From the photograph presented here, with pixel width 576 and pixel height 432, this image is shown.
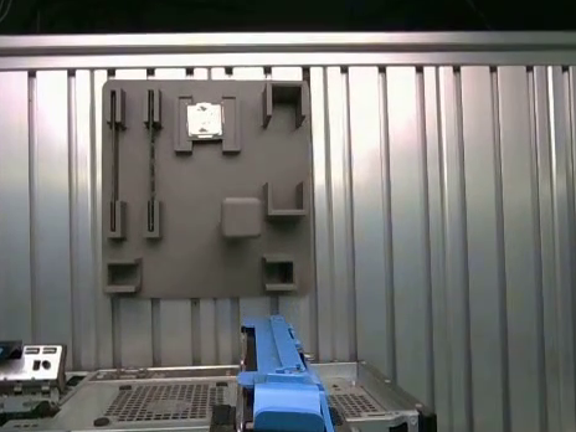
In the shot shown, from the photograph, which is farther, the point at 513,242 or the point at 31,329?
the point at 513,242

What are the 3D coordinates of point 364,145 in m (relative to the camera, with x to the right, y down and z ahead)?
(0.077, -0.072, 0.519)

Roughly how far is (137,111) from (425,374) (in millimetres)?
395

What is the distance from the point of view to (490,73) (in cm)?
54.4

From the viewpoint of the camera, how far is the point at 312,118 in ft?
1.687

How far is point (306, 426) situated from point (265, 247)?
1.222ft

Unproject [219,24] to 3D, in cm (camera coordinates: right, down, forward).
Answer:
(-19.0, -52.2, 134.8)

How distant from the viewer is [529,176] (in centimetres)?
54.0

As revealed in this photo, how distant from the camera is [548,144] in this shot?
1.789ft

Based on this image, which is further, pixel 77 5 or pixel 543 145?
pixel 77 5

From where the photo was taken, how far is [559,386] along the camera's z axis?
0.527m

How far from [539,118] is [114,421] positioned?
1.659 ft

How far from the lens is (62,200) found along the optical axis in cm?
47.5

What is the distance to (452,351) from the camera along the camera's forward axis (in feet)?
1.690

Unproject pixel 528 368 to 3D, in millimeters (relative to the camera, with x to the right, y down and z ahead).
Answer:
(250, 159, 524)

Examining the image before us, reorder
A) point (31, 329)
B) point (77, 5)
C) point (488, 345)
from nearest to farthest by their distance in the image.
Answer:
point (31, 329) → point (488, 345) → point (77, 5)

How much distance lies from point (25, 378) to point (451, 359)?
40.2cm

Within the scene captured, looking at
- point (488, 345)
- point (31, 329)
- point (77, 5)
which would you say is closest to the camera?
point (31, 329)

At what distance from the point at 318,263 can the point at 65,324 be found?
0.858 ft

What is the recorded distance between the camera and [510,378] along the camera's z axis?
0.521m

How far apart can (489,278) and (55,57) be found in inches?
19.69

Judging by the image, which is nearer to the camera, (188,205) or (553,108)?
(188,205)

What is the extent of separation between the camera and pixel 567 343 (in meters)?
0.532
